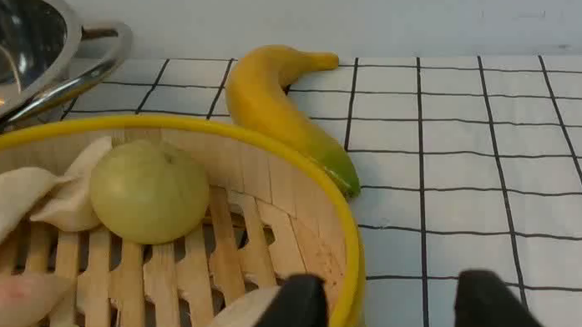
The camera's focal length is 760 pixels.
Is the spot at (564, 233) more than 800 mm from where the picture was taken? no
Tell me which of the spot at (464, 210) and the spot at (152, 103) is more distant from the lens. Reply in plain English. For the spot at (464, 210) versus the spot at (152, 103), the deeper object is the spot at (152, 103).
Looking at this photo, would you say the spot at (434, 269) is nearer to the camera than the spot at (553, 177)? yes
At what distance from the camera does the spot at (37, 311) appear? Give it in mm. Reply in plain English. The spot at (37, 311) lies at roughly 323 mm from the camera.
Distance, the spot at (464, 210) to the spot at (451, 158)? Give it in mm. Reply in plain English. From the spot at (464, 210) to the spot at (451, 158) it is 52 mm.
How far is the spot at (451, 158) from me, looking through this camera? Give it in mm. Reply in plain English. The picture puts the spot at (451, 158) at a depth of 449 mm.
